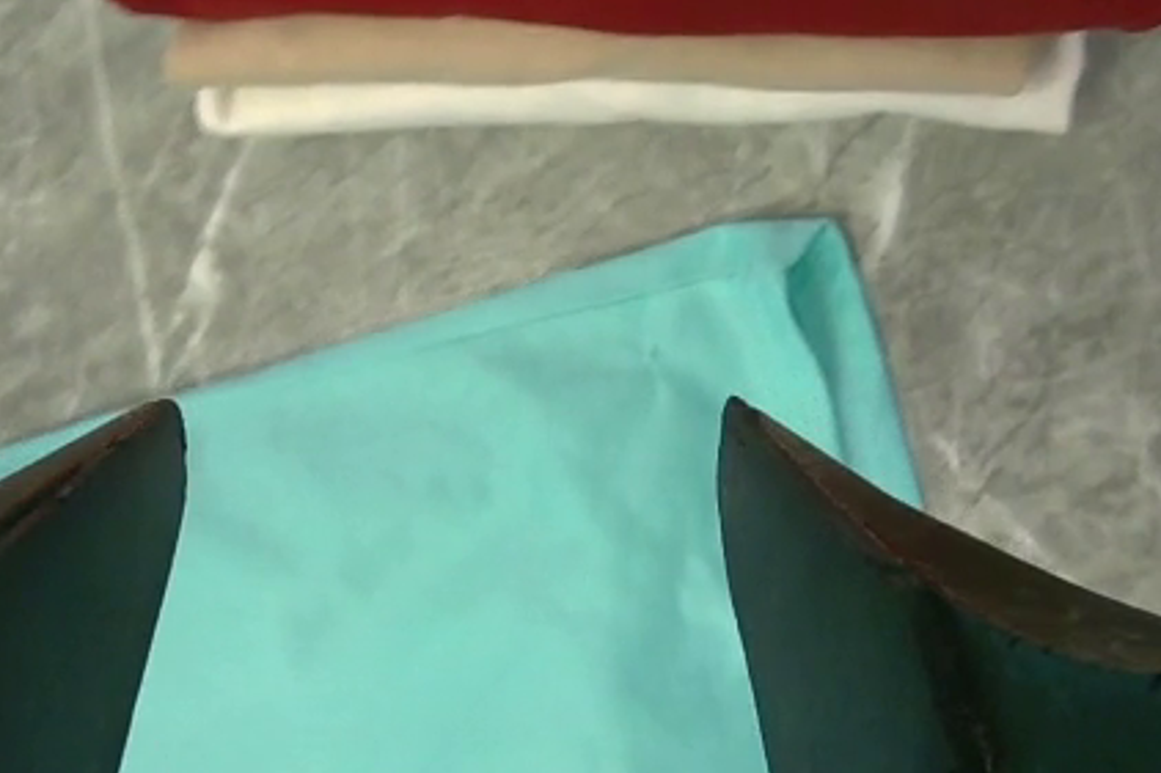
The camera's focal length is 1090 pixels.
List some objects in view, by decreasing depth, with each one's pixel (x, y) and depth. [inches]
- beige folded cloth: [312, 48]; 11.7 in
- white folded cloth: [1044, 105]; 10.1 in

